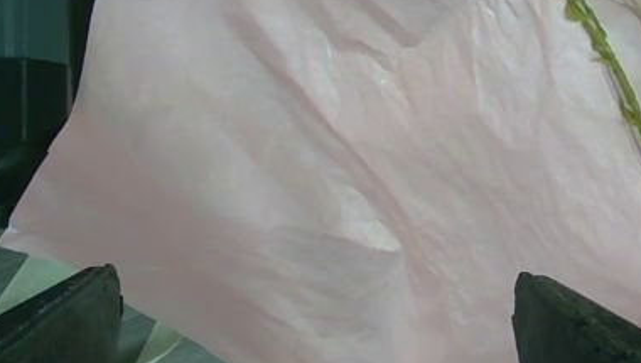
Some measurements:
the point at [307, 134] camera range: 283 mm
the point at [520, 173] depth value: 362 mm
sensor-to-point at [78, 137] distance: 257 mm
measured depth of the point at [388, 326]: 259 mm
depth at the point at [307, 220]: 274 mm
